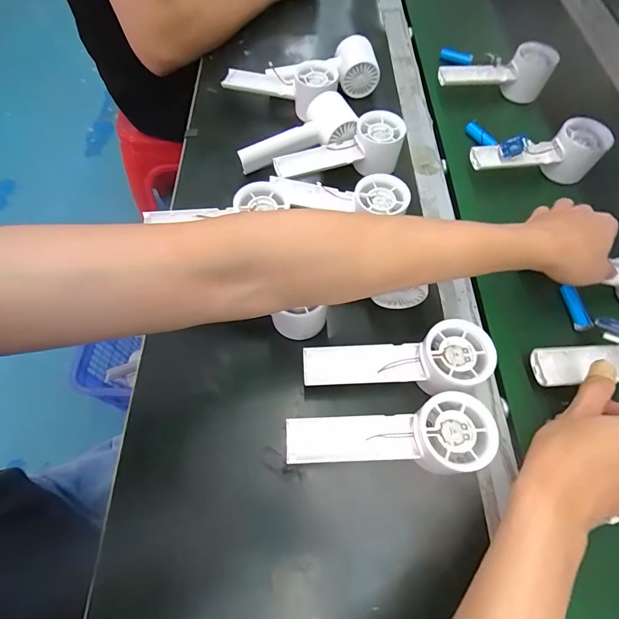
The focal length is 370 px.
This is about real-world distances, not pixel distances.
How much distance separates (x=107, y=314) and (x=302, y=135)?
35.0cm

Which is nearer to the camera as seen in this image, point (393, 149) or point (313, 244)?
point (313, 244)

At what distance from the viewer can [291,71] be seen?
507 mm

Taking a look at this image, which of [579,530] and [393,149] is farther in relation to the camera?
[393,149]

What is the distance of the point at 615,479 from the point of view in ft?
0.772

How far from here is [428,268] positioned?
10.67 inches

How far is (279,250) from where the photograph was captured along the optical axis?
228mm

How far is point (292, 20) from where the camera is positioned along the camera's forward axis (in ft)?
2.149

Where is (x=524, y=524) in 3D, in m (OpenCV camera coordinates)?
(0.131, 0.131, 0.225)

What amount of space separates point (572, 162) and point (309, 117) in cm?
33.3

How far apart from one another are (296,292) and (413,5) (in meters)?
0.850

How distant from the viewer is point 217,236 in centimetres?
22.0

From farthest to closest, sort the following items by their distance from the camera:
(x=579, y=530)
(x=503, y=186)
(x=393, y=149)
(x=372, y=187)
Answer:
1. (x=503, y=186)
2. (x=393, y=149)
3. (x=372, y=187)
4. (x=579, y=530)

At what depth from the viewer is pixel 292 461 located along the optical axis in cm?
29.1

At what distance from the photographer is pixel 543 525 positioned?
22.2 centimetres

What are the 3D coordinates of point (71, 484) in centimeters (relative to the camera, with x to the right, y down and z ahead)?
(-29.9, 22.0, 46.1)

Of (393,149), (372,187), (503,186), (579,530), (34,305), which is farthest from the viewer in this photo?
(503,186)

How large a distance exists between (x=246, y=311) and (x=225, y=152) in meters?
0.368

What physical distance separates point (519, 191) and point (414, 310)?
0.900ft

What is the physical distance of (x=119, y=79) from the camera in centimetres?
72.2

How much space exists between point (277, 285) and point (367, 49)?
1.518 ft

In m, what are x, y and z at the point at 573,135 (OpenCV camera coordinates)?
(0.324, -0.214, 0.452)

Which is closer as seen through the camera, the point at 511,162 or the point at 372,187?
the point at 372,187
